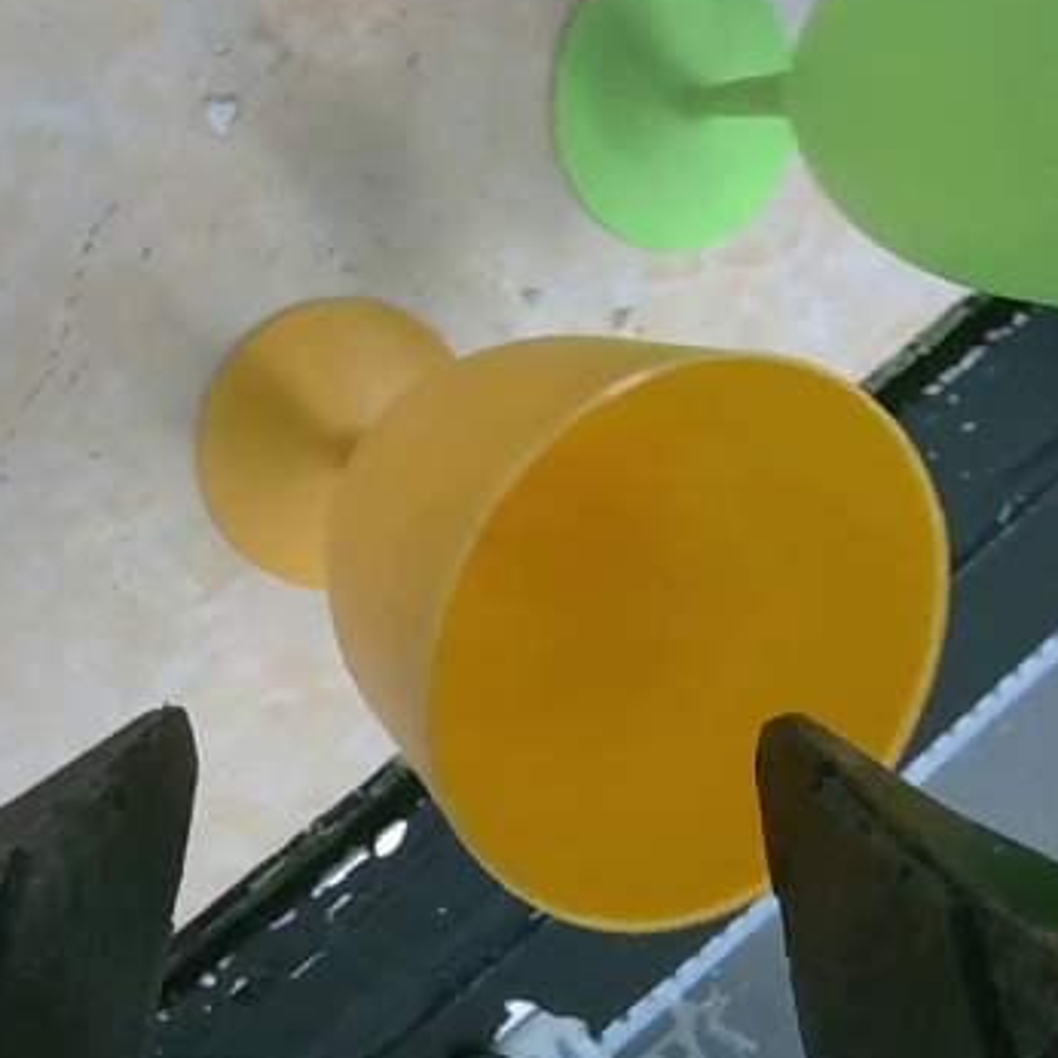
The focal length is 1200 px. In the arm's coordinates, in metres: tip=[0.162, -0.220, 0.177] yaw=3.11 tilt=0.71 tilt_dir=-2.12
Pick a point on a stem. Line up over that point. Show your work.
Stem: at (756, 93)
Spot straight below the gripper: (226, 511)
Error right in the picture: about 0.126 m
Error up in the picture: about 0.097 m
Picture right, in the arm's axes = (cos(yaw), sin(yaw)) = (cos(3.11), sin(3.11)) = (-1.000, 0.032)
Picture up, in the arm's axes = (-sin(yaw), cos(yaw)) = (-0.032, -1.000)
Move = error right * picture right + error up * picture up = 0.126 * (-1.000, 0.032) + 0.097 * (-0.032, -1.000) = (-0.129, -0.093) m
Target = tip + move = (0.162, -0.220) + (-0.129, -0.093) = (0.033, -0.313) m
Distance to move = sqrt((-0.129)^2 + (-0.093)^2) = 0.159 m
Lined up before moving (within 0.02 m)? 0.159 >= 0.02, so no
